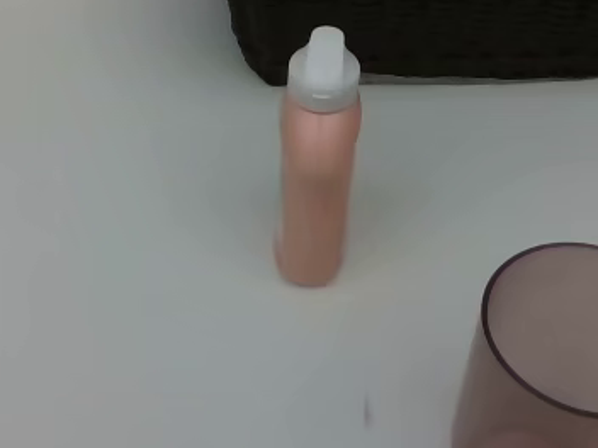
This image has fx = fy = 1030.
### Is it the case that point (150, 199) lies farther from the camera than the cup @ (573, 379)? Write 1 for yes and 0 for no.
1

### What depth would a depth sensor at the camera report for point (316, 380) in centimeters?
44.0

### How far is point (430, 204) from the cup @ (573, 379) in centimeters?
13.4

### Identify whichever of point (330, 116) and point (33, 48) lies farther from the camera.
point (33, 48)

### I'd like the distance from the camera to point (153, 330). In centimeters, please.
45.3

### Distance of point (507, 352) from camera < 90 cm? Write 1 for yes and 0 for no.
1

